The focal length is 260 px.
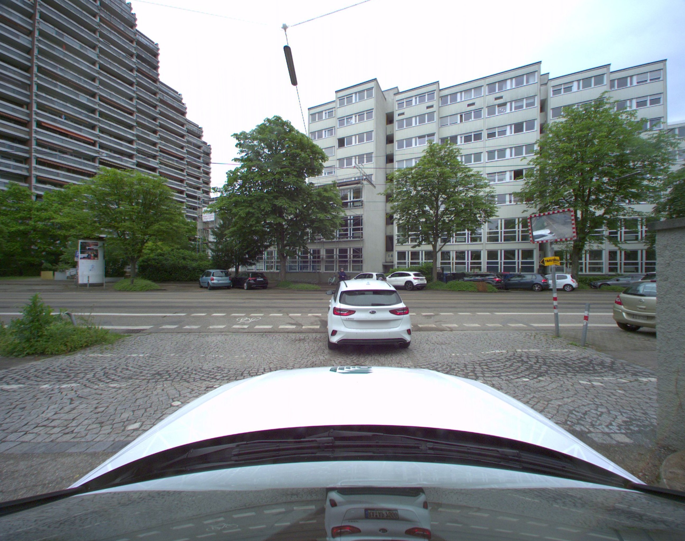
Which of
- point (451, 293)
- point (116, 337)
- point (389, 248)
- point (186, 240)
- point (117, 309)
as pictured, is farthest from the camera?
point (186, 240)

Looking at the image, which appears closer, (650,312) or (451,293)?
(650,312)

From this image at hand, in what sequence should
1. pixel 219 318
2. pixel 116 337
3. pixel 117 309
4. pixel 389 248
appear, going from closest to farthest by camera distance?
pixel 116 337, pixel 219 318, pixel 117 309, pixel 389 248

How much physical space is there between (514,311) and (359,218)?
21.0 m

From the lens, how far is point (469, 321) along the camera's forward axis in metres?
8.21

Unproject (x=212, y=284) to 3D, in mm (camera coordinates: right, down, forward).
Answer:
(-10370, 1167, 19787)

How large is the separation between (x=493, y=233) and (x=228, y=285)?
33.8 m

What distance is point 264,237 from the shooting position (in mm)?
27015

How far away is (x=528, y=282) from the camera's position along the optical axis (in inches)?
833

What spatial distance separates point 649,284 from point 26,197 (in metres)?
53.2

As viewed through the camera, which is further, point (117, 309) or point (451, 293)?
point (451, 293)

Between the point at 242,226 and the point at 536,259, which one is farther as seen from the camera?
the point at 536,259

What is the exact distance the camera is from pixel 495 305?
1190 centimetres

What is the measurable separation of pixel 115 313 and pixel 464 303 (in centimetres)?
1456

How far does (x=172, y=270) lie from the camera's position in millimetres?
26486

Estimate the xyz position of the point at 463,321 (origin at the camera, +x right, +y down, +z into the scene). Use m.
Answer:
(3.73, 1.67, 8.25)

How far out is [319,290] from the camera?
19676 mm

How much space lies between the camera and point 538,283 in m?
20.9

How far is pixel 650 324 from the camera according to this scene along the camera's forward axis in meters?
2.33

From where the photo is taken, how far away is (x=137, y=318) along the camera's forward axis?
865 cm

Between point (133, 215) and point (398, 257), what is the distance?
1156 inches

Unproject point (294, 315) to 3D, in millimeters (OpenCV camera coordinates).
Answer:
(-1903, 1653, 9254)

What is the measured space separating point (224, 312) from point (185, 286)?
57.5 feet
